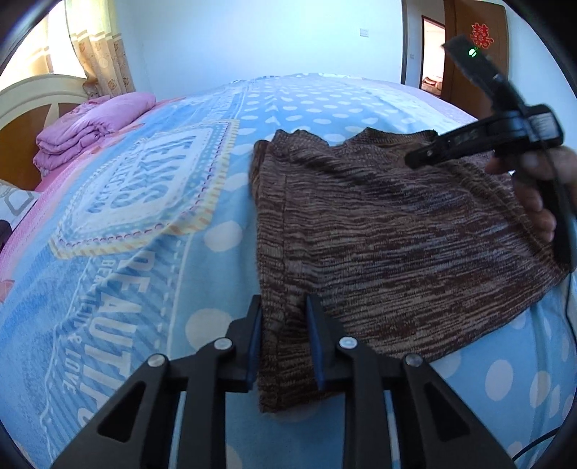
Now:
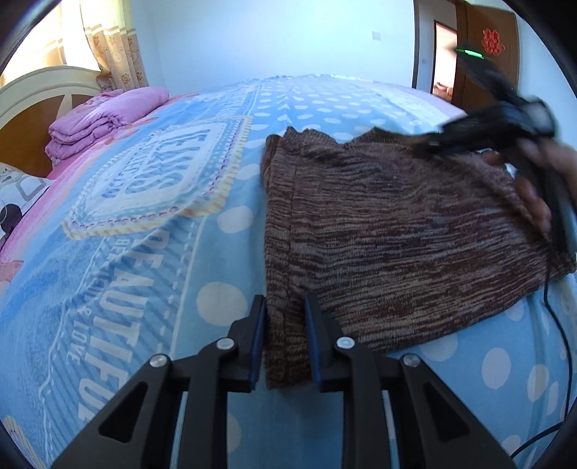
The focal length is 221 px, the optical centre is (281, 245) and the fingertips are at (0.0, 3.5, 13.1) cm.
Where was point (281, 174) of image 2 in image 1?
[270, 183]
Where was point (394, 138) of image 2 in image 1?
[387, 138]
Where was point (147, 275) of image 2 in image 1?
[134, 301]
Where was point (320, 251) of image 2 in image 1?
[315, 270]
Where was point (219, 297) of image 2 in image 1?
[209, 325]
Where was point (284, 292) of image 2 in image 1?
[281, 315]
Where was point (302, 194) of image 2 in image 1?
[294, 205]
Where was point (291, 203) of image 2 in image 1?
[283, 215]
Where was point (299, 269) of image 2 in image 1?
[296, 289]
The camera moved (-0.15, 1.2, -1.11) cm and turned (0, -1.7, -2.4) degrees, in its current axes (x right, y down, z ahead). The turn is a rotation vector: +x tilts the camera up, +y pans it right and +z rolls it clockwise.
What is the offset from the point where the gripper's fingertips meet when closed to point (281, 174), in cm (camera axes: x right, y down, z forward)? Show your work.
Same point in image 1: (270, 183)
Lens distortion: small
Corrected for the turn = (270, 183) rotated by (0, 1.7, 2.4) degrees = (279, 183)
Disparity in y = 183 - 174 = 9 px, too small to triangulate
Depth by eye ~ 19.5 cm
Right of the camera ~ 0.0 cm
Down from the camera ~ -6.5 cm
Offset = (right, down, depth) - fingertips = (0.0, -6.5, 19.5) - (0.0, 3.5, 13.1) = (0.0, -10.0, 6.4) cm
Would the fingertips close on that exact spot? no
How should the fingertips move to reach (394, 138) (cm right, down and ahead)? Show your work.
Same point in image 1: (387, 138)
Lens distortion: too large to triangulate
Depth by eye ~ 24.8 cm
Right of the camera ~ 15.5 cm
Down from the camera ~ -14.7 cm
Offset = (right, down, depth) - fingertips = (15.5, -14.7, 24.8) - (0.0, 3.5, 13.1) = (15.5, -18.2, 11.7) cm
Would the fingertips close on that exact spot? no
